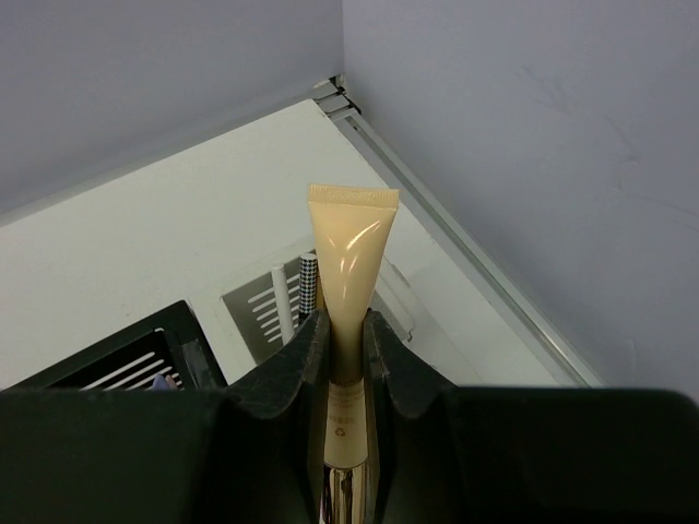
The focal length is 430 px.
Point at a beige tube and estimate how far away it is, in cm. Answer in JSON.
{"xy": [351, 217], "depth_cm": 13.3}
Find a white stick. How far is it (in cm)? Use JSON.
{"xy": [277, 272], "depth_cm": 23.9}
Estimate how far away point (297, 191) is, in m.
0.439
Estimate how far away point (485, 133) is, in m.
0.374
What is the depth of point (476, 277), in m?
0.400
